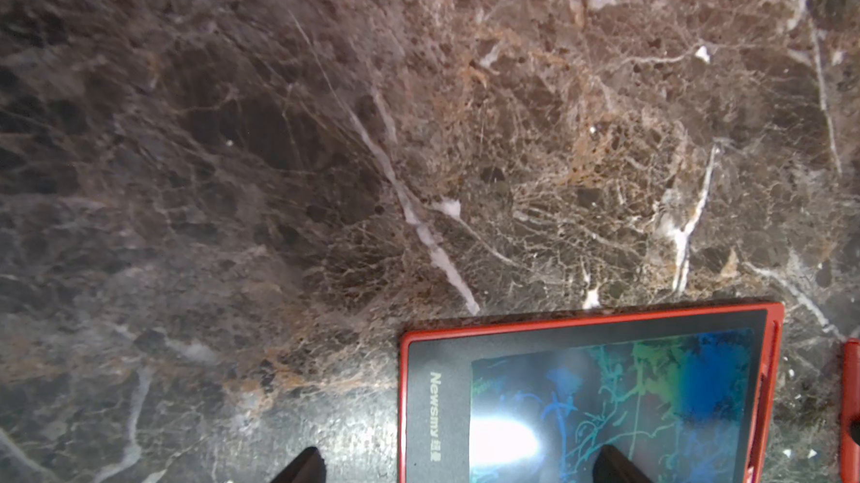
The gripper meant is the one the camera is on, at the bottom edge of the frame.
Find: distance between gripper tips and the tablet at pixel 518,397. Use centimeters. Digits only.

5.3

